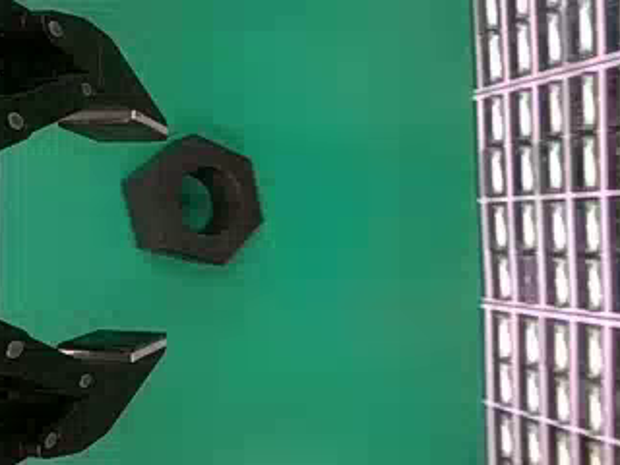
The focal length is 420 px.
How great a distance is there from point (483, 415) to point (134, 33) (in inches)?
27.45

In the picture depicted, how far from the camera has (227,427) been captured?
375 mm

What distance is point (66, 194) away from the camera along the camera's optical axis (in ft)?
1.006

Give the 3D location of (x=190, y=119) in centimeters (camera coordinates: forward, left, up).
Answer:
(36.0, 9.9, 9.5)

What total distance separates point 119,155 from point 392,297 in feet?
1.110

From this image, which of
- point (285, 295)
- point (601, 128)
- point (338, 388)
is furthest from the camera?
point (601, 128)

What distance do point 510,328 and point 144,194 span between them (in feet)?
1.829

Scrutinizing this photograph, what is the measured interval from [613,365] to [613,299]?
0.287 ft

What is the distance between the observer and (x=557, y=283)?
561 mm

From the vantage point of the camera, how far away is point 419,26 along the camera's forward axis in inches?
21.74

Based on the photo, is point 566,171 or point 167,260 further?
point 566,171

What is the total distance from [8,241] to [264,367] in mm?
225

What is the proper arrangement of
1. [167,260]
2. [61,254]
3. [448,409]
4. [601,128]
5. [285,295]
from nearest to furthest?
[61,254] < [167,260] < [285,295] < [601,128] < [448,409]

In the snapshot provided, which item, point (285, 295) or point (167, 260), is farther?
point (285, 295)

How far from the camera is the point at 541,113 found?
0.557m

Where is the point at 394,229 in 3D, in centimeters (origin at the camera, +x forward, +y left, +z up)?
(51.7, -10.6, 0.4)

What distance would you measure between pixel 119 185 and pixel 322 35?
0.263 m

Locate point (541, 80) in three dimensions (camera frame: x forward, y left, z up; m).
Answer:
(0.554, -0.322, 0.212)

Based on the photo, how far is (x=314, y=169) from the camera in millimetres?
440

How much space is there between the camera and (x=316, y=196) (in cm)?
44.0

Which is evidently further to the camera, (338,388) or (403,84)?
(403,84)

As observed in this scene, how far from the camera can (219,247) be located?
0.312 metres

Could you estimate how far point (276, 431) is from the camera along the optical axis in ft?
1.331
